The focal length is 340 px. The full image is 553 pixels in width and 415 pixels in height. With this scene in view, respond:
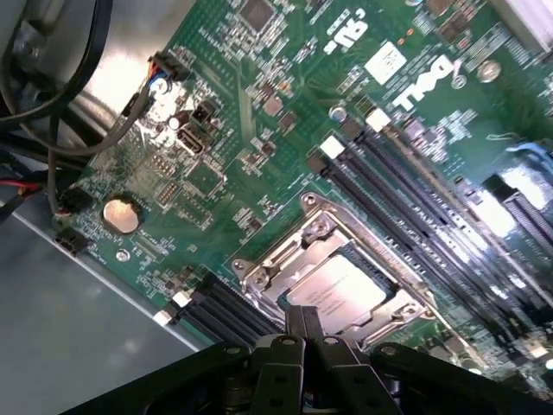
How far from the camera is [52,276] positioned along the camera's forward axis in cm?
18.6

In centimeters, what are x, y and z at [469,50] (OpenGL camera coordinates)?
(7.9, 6.6, -13.7)

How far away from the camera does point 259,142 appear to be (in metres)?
0.163

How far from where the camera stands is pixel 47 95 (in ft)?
0.608

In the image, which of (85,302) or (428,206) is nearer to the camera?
(428,206)

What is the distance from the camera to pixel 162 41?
162mm

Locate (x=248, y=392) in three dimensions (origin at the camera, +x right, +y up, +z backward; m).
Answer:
(-0.008, -0.052, -0.098)

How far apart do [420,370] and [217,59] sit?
14.1 cm

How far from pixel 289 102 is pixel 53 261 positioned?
0.515 ft

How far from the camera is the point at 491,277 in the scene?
0.569 feet

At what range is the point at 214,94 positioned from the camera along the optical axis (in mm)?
157

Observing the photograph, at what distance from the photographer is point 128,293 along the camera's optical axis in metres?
0.207

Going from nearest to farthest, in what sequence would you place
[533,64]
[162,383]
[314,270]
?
[162,383] < [533,64] < [314,270]

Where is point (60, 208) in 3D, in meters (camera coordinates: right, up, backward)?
(-0.104, 0.001, -0.163)

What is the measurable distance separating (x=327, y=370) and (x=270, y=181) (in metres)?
0.100

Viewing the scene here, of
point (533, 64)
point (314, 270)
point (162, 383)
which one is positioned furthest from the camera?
point (314, 270)

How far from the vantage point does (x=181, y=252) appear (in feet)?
0.641

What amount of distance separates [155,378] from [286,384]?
33 mm

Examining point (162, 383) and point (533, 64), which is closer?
point (162, 383)

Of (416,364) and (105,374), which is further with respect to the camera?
(105,374)

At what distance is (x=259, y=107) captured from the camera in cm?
15.7

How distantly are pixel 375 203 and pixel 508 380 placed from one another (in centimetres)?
14.4

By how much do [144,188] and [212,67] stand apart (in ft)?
0.240
